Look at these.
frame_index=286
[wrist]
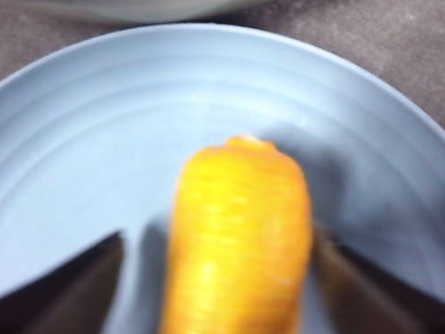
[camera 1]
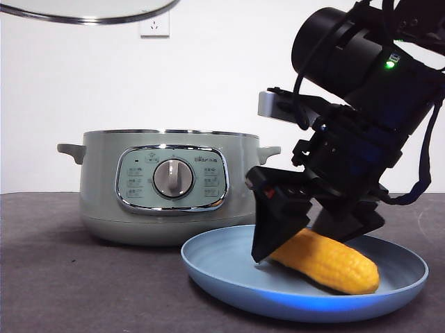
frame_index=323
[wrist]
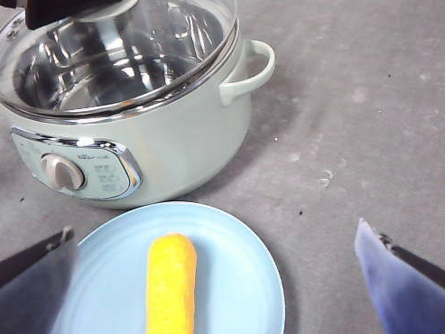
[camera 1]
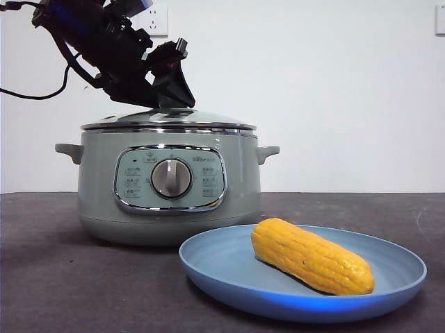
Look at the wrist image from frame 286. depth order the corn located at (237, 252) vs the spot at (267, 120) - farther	The spot at (267, 120)
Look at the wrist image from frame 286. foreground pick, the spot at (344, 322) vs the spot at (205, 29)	The spot at (344, 322)
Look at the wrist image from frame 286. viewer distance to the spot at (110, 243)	11.5 centimeters
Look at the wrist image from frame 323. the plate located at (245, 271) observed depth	35.7 centimeters
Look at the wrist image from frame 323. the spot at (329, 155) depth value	44.1 centimeters
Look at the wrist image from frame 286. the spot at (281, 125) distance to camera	14.1 centimeters
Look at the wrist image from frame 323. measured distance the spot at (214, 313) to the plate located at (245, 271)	4.5 centimeters
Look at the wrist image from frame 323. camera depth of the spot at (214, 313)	33.8 centimeters
